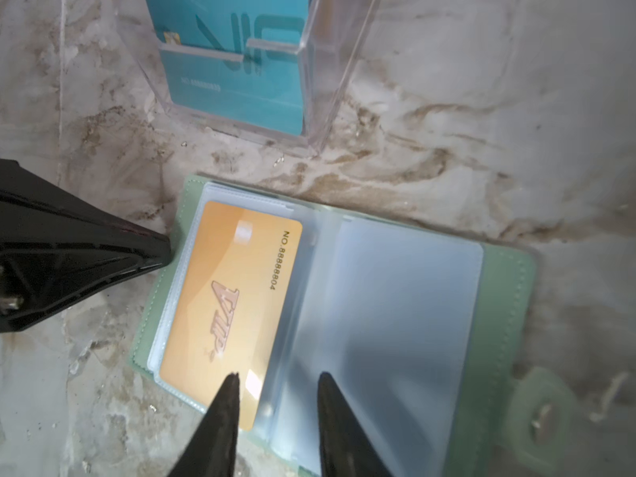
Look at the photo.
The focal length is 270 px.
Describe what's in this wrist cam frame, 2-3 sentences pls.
An open card holder with a pale green border lies on a mottled grey surface, with a gold card in its left clear pocket. A clear plastic container with teal panels sits above it. Black gripper parts reach in from the left and bottom edges.
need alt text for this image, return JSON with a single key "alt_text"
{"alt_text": "Black gripper fingers near an open green-edged card holder on a stained grey surface, with a clear and teal container behind it"}
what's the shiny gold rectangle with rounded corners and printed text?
It's a VIP card with a number printed on it.
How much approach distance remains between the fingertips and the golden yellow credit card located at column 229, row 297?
Approximately 0.037 m.
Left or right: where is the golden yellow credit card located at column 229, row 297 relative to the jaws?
Left.
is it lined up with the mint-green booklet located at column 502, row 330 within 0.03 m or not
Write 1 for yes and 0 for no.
0
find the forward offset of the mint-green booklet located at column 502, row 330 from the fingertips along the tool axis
Approximately 0.009 m.
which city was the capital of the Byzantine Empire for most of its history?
Constantinople, now Istanbul, was its capital for most of its history.
